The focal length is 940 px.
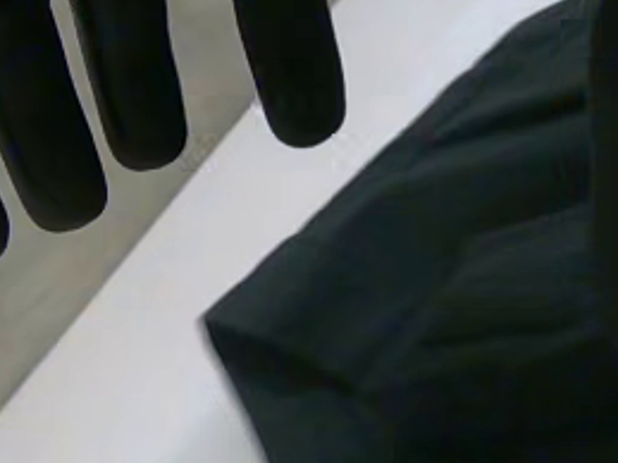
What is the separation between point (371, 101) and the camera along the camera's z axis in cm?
46.0

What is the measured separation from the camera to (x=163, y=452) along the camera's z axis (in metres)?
0.351

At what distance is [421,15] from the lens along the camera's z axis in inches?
19.62

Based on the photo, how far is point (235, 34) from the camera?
23.41 inches

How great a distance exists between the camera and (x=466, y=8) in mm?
462

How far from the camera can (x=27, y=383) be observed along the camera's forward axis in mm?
514

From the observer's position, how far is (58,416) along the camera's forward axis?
0.450m

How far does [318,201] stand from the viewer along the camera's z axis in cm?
42.2

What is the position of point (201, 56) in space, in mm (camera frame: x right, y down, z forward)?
(-66, -106, 583)

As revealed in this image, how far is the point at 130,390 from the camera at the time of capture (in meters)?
0.416
